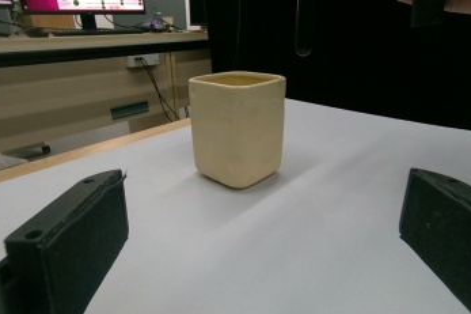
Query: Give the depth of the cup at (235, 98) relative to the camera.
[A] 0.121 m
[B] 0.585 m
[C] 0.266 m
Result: [C]
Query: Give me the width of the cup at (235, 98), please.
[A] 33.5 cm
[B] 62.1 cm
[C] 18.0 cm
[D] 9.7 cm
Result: [D]
